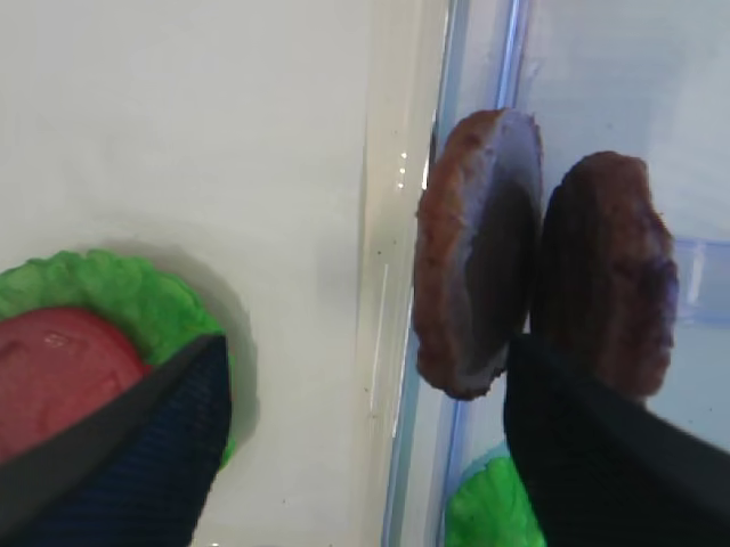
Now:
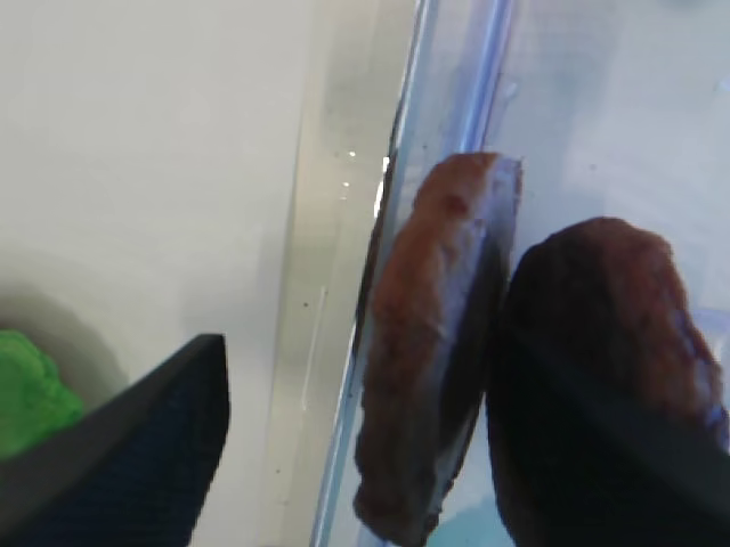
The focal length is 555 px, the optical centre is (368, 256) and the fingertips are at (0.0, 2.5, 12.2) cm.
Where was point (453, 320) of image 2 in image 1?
[471, 216]
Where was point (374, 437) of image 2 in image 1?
[422, 300]
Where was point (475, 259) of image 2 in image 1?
[488, 177]
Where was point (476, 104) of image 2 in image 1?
[505, 82]
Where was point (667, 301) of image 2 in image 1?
[633, 195]
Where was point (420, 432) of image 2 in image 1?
[453, 293]
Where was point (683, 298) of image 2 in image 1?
[648, 194]
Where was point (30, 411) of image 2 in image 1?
[184, 333]
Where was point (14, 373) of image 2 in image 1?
[172, 304]
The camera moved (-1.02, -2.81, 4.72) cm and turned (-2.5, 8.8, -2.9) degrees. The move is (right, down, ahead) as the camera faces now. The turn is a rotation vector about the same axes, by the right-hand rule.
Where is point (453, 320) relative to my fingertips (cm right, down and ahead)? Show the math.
Match in image 1: (471, 216)
Lens distortion: small
With the camera's turn undone = (471, 216) rotated by (2.5, -8.8, 2.9) degrees = (387, 195)
Shift in y = 195 - 320 = -125 px
Pixels from centre = 195 - 256 = -61 px
Depth = (focal length × move down - pixels from centre × move ahead) / shift = (555 × (-2.81) - (-61) × 4.72) / (-125) = (-1559.55 - (-287.92)) / (-125) = -1271.63 / (-125) = 10.2 cm
Right of the camera = (x - centre x) × depth / focal length = (453 - 368) × 10.2 / 555 = 1.6 cm
Down from the camera = (y - centre y) × depth / focal length = (320 - 256) × 10.2 / 555 = 1.2 cm
From the fingertips = (right, down, depth) - fingertips = (1.6, 1.2, 10.2) - (0.0, 2.5, 12.2) = (1.6, -1.3, -2.0) cm
Between the fingers? no
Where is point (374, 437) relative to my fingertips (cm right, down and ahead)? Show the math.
Match in image 1: (422, 300)
Lens distortion: small
With the camera's turn undone = (422, 300) rotated by (2.5, -8.8, 2.9) degrees = (335, 276)
Shift in y = 276 - 437 = -161 px
Pixels from centre = 276 - 256 = 20 px
Depth = (focal length × move down - pixels from centre × move ahead) / shift = (555 × (-2.81) - 20 × 4.72) / (-161) = (-1559.55 - 94.4) / (-161) = -1653.95 / (-161) = 10.3 cm
Right of the camera = (x - centre x) × depth / focal length = (374 - 368) × 10.3 / 555 = 0.1 cm
Down from the camera = (y - centre y) × depth / focal length = (437 - 256) × 10.3 / 555 = 3.4 cm
From the fingertips = (right, down, depth) - fingertips = (0.1, 3.4, 10.3) - (0.0, 2.5, 12.2) = (0.1, 0.9, -1.9) cm
Between the fingers? yes
